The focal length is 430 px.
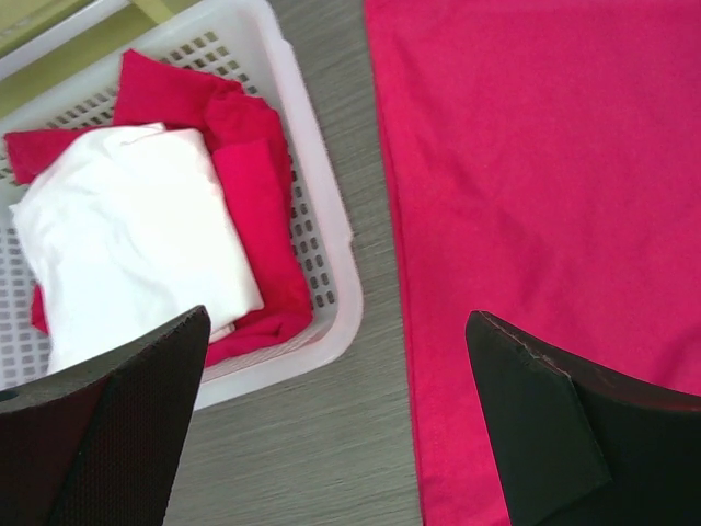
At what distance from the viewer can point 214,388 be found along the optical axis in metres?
0.255

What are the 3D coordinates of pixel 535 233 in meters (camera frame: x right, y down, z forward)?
(0.133, -0.023, 0.311)

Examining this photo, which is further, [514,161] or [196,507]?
[196,507]

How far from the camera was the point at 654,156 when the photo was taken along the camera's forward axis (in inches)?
11.65

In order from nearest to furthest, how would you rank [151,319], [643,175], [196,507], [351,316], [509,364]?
1. [509,364]
2. [351,316]
3. [643,175]
4. [151,319]
5. [196,507]

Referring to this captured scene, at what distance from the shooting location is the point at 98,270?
1.132 ft

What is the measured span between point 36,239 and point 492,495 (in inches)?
16.55

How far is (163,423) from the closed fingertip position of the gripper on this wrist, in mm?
64

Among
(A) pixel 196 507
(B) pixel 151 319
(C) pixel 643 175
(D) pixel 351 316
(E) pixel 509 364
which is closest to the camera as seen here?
(E) pixel 509 364

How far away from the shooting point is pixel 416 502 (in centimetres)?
30.9

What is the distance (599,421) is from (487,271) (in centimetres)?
24.9

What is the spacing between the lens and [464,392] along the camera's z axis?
1.013ft

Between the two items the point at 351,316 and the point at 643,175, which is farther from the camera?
the point at 643,175

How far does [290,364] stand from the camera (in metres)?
0.242

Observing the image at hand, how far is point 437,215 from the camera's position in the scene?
0.333 m

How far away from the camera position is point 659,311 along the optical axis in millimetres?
281

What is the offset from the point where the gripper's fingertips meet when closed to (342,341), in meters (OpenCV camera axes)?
(-0.002, 0.023, 0.087)

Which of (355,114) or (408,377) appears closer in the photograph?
(408,377)

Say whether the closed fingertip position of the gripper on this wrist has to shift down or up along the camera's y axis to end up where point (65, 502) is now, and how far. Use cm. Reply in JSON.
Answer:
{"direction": "down", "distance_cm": 2.2}

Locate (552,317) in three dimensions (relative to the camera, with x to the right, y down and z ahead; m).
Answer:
(0.141, 0.036, 0.299)

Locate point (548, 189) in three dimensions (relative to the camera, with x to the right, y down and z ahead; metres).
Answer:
(0.144, -0.056, 0.313)

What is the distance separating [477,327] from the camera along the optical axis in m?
0.142

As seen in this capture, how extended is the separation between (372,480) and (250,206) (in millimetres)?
225

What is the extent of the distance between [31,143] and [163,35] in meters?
0.141

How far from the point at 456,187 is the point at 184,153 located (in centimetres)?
21.0

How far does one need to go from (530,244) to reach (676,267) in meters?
0.092

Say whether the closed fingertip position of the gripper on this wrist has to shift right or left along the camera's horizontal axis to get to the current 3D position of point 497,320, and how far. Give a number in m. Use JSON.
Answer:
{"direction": "right", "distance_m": 0.048}
